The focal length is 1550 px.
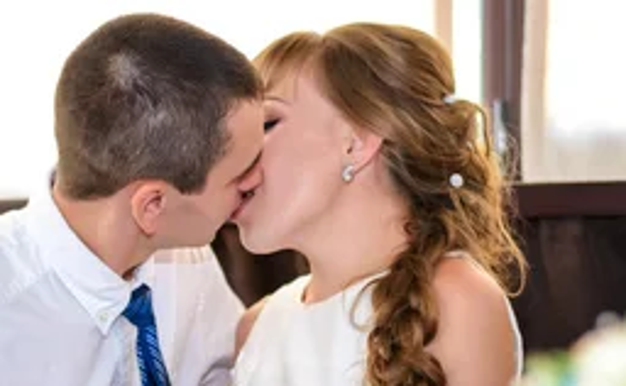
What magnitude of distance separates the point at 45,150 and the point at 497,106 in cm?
119

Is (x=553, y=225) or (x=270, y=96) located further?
(x=553, y=225)

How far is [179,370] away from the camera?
284cm

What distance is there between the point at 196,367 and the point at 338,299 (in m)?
0.45

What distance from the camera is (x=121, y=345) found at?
2.37 meters

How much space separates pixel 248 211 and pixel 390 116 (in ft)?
0.92

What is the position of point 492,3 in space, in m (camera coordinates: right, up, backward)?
(0.43, 0.46, -3.85)

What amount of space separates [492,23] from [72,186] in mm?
1675

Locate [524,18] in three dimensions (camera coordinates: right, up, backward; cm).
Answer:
(50, 42, -381)

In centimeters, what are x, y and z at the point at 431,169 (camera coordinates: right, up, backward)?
(19, 4, -250)

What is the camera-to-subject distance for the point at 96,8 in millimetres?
4128

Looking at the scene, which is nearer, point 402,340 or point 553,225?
point 402,340

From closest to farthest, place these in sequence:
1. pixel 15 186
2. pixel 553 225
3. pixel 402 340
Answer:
pixel 402 340, pixel 553 225, pixel 15 186

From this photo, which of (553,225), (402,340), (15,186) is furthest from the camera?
(15,186)

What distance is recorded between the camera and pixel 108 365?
2.34 metres

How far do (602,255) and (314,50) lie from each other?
0.81m

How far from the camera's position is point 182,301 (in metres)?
2.91

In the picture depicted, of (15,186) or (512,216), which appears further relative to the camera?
(15,186)

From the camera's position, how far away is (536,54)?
12.3 ft

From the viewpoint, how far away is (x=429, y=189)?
250 centimetres

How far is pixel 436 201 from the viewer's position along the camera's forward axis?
8.27 ft

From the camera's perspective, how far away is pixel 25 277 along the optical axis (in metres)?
2.32

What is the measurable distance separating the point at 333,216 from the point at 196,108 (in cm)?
31
